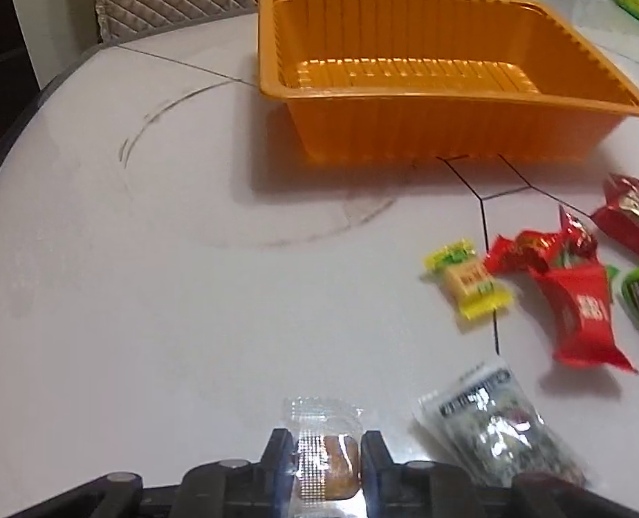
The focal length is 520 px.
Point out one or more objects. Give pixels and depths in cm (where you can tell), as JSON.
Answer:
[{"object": "empty orange tray", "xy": [454, 108], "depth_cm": 30.7}, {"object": "small clear-wrapped pastry", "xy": [323, 468]}, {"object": "round table", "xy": [80, 266], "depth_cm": 29.1}]

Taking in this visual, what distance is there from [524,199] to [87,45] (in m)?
1.31

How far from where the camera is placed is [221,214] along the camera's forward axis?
318 mm

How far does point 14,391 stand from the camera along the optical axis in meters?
0.23

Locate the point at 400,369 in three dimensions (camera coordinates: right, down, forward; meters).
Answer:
(0.039, 0.053, 0.243)

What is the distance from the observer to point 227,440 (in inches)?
8.59

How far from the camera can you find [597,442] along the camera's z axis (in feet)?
0.70

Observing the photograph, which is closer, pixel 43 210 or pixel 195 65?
pixel 43 210

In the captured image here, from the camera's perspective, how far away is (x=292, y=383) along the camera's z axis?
23.8cm

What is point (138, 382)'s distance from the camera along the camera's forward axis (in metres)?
0.24

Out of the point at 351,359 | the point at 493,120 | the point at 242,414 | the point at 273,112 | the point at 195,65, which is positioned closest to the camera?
the point at 242,414

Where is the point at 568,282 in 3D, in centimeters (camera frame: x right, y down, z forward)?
(12.8, 1.0, 24.3)

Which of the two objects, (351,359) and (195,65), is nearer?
(351,359)

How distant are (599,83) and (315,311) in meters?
0.30

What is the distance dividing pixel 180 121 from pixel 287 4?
0.15 m

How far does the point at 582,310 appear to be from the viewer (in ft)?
0.74

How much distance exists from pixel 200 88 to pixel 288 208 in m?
0.18

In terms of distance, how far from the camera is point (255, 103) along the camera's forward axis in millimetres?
409
